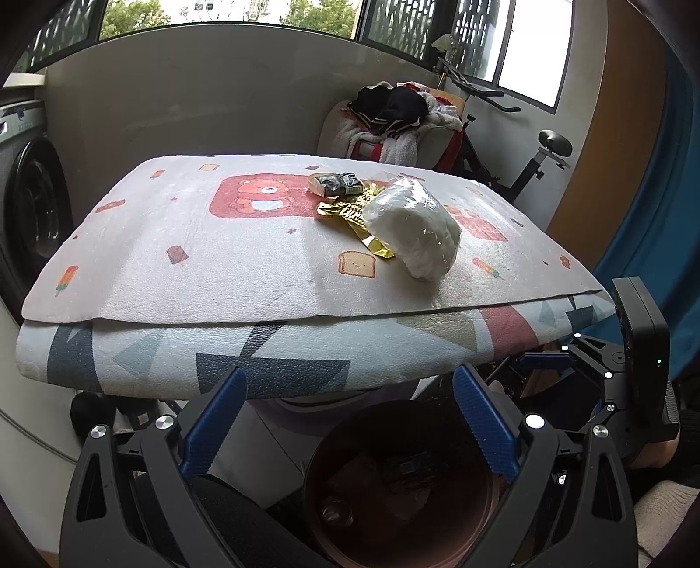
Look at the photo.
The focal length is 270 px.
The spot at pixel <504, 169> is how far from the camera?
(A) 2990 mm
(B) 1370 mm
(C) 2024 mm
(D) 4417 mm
B
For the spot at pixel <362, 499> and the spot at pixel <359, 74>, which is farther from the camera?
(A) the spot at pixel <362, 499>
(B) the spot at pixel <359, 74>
B
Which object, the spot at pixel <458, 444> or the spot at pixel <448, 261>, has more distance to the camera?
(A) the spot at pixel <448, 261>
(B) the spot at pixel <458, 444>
B
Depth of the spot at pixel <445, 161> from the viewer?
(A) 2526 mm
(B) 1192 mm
B
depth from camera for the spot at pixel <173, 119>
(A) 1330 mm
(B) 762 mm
B
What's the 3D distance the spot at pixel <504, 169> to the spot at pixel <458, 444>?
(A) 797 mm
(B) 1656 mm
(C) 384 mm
B
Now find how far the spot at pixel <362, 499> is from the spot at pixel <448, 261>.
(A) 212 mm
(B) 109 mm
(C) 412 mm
C
